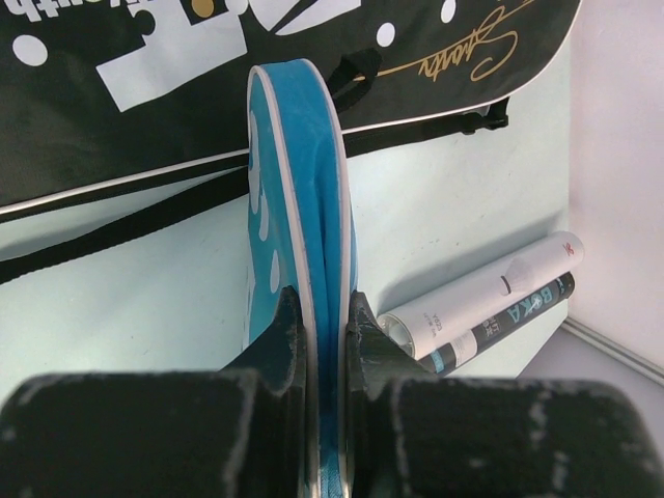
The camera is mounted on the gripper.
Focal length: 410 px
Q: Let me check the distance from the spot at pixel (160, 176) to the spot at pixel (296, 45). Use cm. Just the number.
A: 12.1
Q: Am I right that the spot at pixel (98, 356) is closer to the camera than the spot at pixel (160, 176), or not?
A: No.
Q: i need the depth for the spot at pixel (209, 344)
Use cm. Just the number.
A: 35.2
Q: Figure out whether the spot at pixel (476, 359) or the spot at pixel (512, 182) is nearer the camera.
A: spot at pixel (512, 182)
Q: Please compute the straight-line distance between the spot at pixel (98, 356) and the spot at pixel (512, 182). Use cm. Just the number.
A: 50.8
